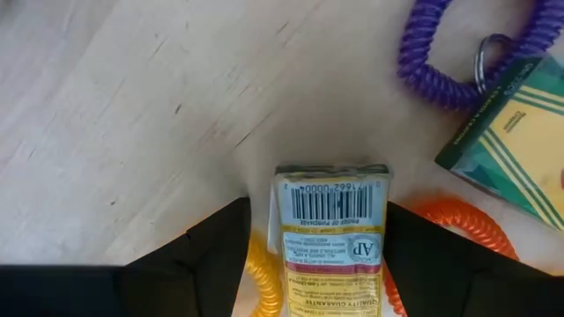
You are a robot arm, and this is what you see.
[request] A list of the two items meant to run from right to left was accidentally written left to right. Which item heads that mistaken list, the yellow coil at (x=260, y=282) or the purple coil at (x=458, y=53)?
[reply] the yellow coil
[request] From the camera's view, is the claim 'the yellow coil at (x=260, y=282) is not right of the purple coil at (x=458, y=53)' mistaken?
[reply] no
